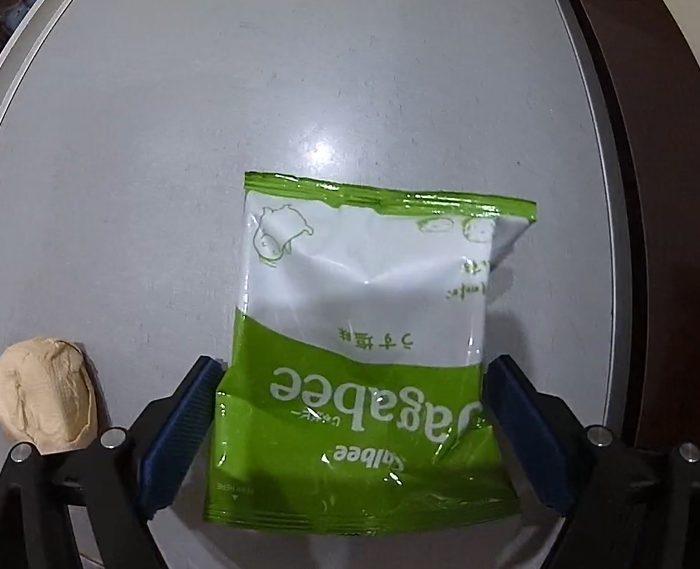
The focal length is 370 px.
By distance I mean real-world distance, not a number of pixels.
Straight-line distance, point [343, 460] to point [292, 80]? roughly 0.14 m
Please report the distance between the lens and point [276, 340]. roughly 0.10 m
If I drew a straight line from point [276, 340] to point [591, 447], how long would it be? roughly 0.09 m
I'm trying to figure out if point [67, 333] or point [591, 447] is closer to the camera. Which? point [591, 447]
